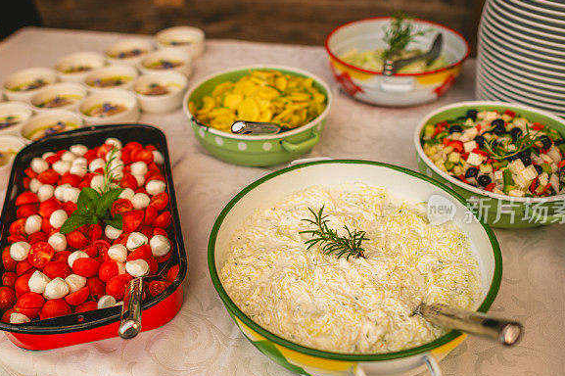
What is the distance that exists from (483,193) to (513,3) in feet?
1.72

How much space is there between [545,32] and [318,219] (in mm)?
726

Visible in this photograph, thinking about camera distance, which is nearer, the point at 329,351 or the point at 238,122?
the point at 329,351

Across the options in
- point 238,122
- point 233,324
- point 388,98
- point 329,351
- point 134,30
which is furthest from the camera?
point 134,30

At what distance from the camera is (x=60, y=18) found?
3684 millimetres

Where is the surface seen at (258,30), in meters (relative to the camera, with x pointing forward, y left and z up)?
(3.44, 0.17, 1.09)

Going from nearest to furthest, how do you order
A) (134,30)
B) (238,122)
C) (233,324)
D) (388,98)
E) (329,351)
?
(329,351) < (233,324) < (238,122) < (388,98) < (134,30)

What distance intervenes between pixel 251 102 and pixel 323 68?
53 cm

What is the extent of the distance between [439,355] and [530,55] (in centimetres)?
83

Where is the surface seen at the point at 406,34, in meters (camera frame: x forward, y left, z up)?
(1.45, -0.36, 0.44)

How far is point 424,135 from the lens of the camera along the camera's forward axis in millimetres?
1171

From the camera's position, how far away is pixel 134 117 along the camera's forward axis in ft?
4.57

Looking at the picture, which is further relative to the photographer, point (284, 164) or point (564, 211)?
point (284, 164)

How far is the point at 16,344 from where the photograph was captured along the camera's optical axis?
0.78 m

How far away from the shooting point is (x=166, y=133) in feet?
4.50

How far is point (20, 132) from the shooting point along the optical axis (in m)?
1.30

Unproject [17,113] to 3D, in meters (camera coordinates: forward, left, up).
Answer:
(1.40, 0.78, 0.22)

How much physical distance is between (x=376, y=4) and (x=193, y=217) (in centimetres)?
264

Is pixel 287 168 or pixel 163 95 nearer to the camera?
pixel 287 168

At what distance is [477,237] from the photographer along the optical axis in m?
0.85

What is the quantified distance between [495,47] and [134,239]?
3.22 feet

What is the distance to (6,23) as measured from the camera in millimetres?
1904

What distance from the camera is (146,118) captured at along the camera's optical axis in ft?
4.72
